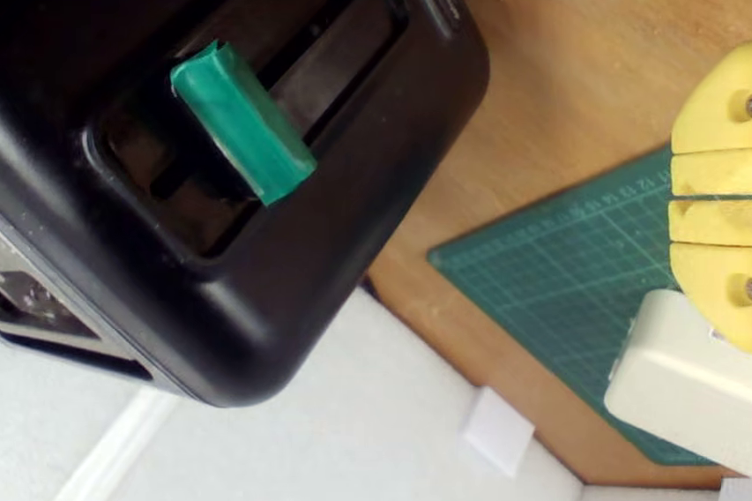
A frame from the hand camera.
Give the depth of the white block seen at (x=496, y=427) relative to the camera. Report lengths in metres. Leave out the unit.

0.739

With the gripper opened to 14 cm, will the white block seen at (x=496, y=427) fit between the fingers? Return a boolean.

true

